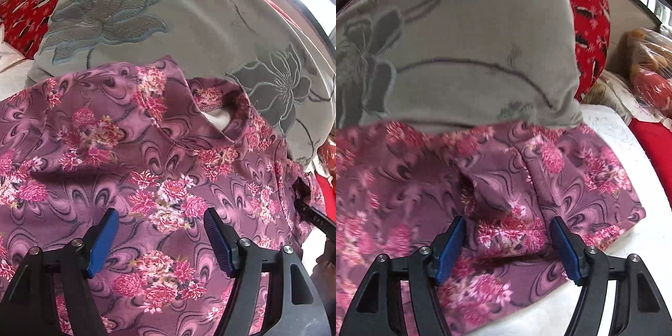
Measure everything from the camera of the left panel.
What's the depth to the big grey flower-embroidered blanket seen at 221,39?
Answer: 0.136 meters
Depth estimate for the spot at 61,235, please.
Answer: 0.130 meters
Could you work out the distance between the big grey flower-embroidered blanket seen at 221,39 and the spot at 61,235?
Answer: 0.285 meters
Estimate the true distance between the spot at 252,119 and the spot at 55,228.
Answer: 0.289 meters
